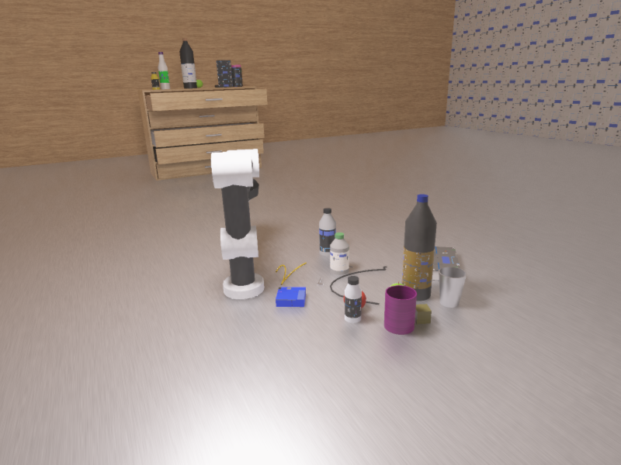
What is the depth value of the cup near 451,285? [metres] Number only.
1.17

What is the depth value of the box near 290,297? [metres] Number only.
1.23

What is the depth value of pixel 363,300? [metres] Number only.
1.18

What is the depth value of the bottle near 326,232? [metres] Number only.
1.54

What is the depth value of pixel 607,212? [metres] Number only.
1.96

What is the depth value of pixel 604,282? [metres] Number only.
1.32

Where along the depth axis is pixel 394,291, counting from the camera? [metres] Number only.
1.13

